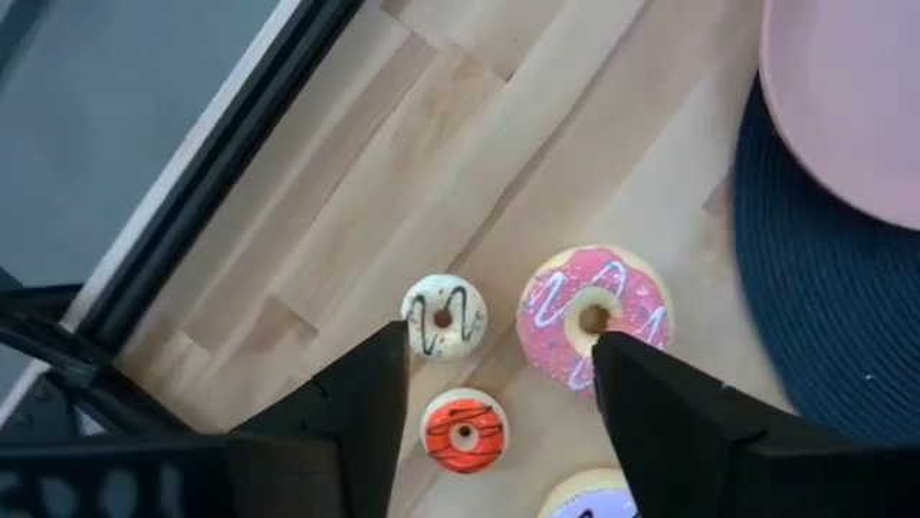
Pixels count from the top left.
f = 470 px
[request] Which horizontal direction in the camera image points from the pale donut at <446, 337> toward the pink donut at <595, 285>: right or left?
[reply] Right.
[request] If the picture were rotated 90 degrees to the left, would the pink donut at <595, 285> sit below or above the pale donut at <446, 337>?
[reply] Above.
